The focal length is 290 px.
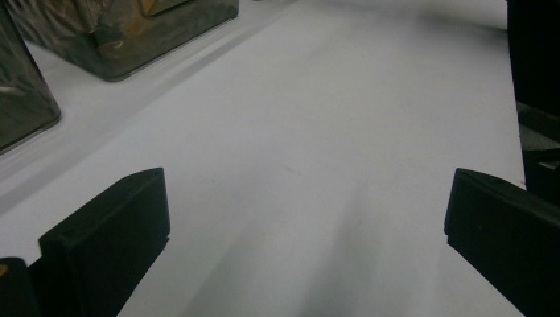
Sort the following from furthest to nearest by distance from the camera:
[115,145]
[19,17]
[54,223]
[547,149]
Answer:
[547,149] > [19,17] > [115,145] > [54,223]

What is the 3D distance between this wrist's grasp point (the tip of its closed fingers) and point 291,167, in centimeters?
5.2

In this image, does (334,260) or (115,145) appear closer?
(334,260)

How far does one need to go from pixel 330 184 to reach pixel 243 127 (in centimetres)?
6.5

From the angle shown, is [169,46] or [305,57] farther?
[305,57]

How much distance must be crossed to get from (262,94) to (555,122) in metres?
1.453

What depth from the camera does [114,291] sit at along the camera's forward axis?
0.199 feet

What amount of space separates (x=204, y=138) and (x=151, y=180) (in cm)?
10.0

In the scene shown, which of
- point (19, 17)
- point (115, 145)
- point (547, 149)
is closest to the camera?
point (115, 145)

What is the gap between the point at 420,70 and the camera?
0.851 feet

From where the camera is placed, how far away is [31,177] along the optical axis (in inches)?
5.47

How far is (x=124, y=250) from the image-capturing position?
64 mm

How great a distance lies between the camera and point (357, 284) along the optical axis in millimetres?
128

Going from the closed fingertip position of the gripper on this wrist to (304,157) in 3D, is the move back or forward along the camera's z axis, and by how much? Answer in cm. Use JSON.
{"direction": "forward", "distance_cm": 5.8}

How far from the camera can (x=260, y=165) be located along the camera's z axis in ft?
0.537

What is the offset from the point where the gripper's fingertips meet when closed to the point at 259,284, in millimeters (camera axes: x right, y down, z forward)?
(-18, 46, 8)

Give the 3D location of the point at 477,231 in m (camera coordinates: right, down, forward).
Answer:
(0.049, 0.018, 0.070)

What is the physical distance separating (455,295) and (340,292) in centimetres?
5.4

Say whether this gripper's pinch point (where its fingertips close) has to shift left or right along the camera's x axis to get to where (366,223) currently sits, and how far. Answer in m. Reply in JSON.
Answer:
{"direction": "right", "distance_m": 0.035}

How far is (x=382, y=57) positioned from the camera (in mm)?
265

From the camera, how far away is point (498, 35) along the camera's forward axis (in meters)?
0.341

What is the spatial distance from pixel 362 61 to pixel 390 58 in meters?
0.031

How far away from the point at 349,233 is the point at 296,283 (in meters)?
0.037

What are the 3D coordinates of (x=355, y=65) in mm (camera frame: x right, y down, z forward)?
(66, -81, 249)

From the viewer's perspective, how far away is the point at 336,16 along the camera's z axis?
1.022 ft

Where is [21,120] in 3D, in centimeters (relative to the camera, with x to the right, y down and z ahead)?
(-13.3, -1.9, 14.6)
